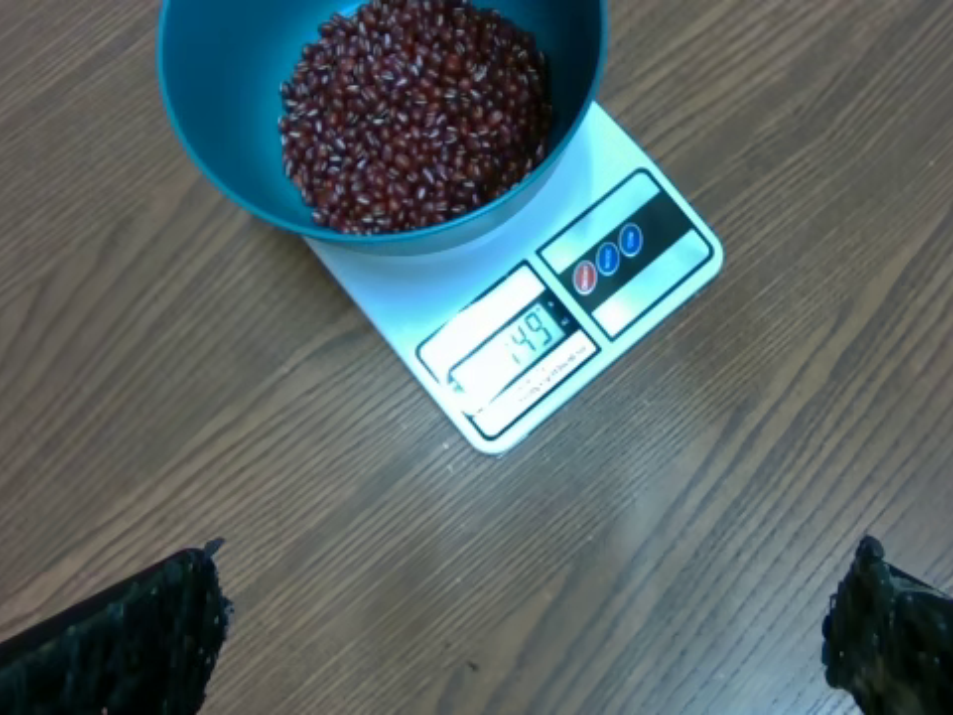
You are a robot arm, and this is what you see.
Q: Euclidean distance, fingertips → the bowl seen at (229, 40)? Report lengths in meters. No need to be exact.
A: 0.27m
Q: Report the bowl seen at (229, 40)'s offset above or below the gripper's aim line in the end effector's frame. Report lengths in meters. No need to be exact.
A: Up by 0.07m
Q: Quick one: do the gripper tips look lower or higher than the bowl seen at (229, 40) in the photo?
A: Lower
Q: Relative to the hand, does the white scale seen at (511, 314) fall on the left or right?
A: Left
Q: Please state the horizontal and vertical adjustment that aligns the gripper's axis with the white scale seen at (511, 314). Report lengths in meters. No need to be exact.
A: Left by 0.01m; down by 0.04m
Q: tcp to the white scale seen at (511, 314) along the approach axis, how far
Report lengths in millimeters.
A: 207mm
